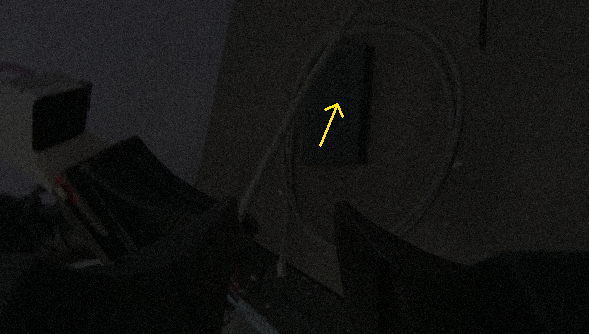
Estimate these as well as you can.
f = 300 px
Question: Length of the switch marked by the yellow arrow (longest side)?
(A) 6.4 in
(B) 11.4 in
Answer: A

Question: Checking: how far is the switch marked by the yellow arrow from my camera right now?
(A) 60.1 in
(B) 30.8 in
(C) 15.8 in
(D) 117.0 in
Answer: C

